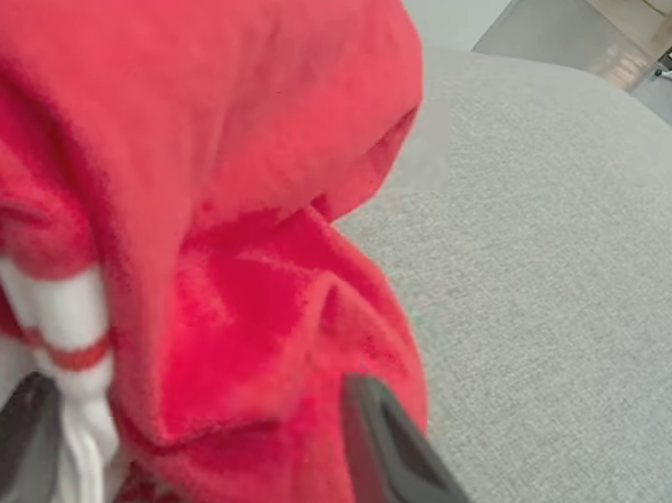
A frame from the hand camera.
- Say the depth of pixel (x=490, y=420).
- About 25 centimeters
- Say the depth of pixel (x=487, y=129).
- About 47 centimeters
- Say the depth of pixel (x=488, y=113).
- About 50 centimeters
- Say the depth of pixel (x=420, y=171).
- About 37 centimeters
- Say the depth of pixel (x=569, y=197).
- About 46 centimeters
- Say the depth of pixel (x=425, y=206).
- About 34 centimeters
